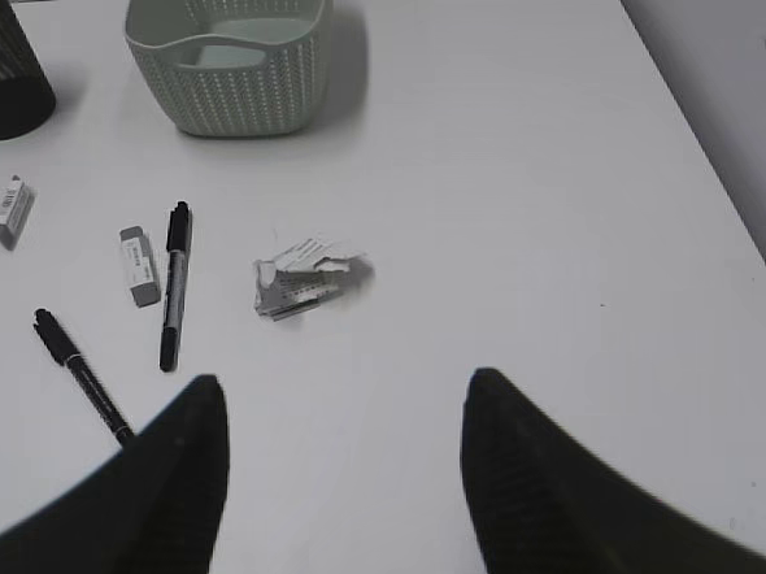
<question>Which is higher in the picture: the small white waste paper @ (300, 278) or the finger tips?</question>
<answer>In the picture, the small white waste paper @ (300, 278) appears higher than the finger tips.</answer>
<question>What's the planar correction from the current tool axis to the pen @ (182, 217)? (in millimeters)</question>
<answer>The in-plane displacement from the gripper axis to the pen @ (182, 217) amounts to 111 millimeters left and 70 millimeters down.</answer>
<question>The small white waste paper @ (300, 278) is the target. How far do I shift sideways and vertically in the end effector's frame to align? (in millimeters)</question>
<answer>To line the gripper up with the small white waste paper @ (300, 278) in its own frame, it should move 25 millimeters left and 91 millimeters down.</answer>
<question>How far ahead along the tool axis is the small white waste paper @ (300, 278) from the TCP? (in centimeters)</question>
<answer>About 27.6 centimeters along the axis.</answer>
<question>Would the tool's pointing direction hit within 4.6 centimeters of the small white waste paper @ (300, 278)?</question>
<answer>No</answer>
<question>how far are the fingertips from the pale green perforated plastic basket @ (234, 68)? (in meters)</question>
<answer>Around 0.385 meters to the pale green perforated plastic basket @ (234, 68).</answer>
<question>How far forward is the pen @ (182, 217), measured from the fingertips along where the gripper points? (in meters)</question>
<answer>It's 0.339 meters.</answer>
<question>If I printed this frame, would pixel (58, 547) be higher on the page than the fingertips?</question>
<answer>No.</answer>
